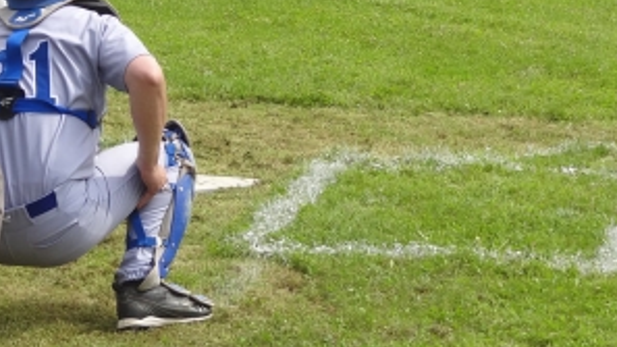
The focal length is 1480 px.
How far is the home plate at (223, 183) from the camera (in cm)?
720.7
